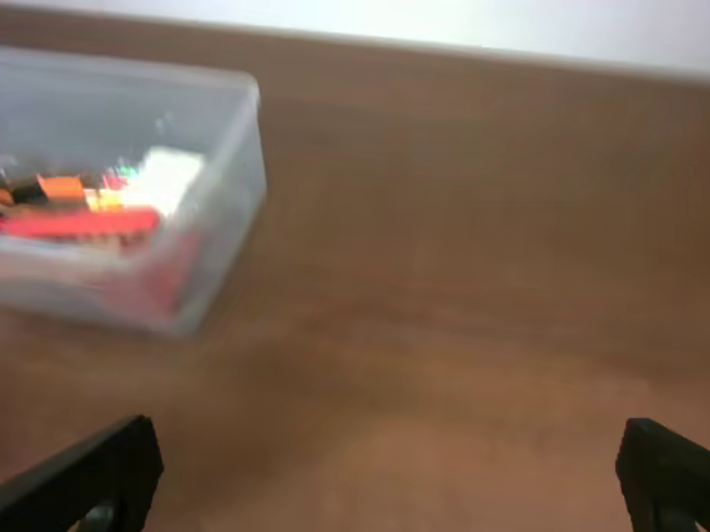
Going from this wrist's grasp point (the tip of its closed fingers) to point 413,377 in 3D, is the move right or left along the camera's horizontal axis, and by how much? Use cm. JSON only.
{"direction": "right", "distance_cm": 3.4}

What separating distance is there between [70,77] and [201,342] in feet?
0.826

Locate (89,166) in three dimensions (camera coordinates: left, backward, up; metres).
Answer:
(0.254, -0.473, 0.096)

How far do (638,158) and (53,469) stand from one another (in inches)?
20.22

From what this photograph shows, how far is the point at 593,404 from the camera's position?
0.975 feet

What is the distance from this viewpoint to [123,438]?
0.086 metres

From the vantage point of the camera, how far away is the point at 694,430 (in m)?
0.282

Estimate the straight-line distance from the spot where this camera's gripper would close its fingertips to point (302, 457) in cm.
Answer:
21.2

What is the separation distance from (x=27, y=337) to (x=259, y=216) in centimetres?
18.9

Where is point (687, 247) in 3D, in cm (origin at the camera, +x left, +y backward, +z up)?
(-27.3, -37.6, 1.5)

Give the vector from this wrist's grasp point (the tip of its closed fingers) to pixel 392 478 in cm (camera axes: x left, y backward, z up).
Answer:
(-1.7, -18.2, -8.8)

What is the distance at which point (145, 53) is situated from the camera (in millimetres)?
620

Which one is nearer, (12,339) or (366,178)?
(12,339)

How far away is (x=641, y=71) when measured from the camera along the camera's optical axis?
556 mm

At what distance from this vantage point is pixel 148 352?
33.9 cm

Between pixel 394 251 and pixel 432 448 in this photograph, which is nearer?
pixel 432 448

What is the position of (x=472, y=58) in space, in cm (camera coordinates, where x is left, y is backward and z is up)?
(-14.7, -58.6, 25.9)

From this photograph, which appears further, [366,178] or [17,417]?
[366,178]

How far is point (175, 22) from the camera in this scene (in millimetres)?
672

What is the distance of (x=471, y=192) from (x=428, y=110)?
137mm

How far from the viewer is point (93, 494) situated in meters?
0.078

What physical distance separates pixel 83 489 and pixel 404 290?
29.8cm

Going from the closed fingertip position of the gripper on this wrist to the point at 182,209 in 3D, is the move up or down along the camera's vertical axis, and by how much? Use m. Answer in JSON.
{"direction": "up", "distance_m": 0.070}

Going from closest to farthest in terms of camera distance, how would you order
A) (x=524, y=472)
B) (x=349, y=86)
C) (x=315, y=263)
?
(x=524, y=472) → (x=315, y=263) → (x=349, y=86)

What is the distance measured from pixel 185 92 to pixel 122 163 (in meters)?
0.122

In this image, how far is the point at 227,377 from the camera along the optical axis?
1.061 feet

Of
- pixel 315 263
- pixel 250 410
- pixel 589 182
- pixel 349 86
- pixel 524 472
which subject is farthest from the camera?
pixel 349 86
